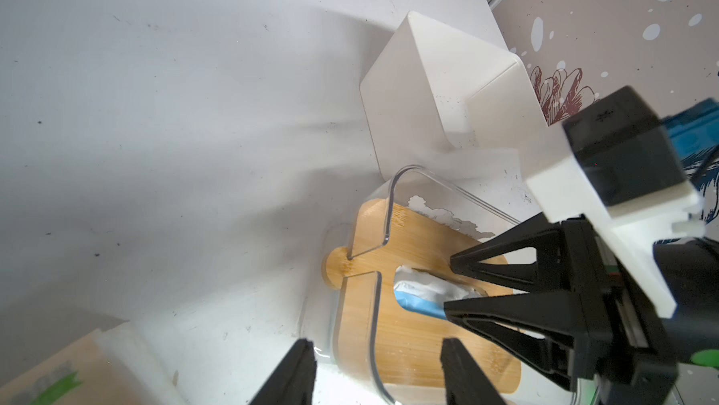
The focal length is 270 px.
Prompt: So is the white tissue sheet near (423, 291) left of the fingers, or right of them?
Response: The white tissue sheet? right.

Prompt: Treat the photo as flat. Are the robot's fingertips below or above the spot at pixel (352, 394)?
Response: In the photo, the robot's fingertips are above the spot at pixel (352, 394).

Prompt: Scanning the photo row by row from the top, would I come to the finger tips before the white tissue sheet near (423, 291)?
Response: No.

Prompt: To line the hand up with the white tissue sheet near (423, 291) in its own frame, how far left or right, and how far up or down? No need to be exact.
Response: Move the gripper 3 centimetres to the right and 5 centimetres down.

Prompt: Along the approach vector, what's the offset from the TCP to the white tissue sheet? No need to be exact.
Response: Roughly 8 centimetres.

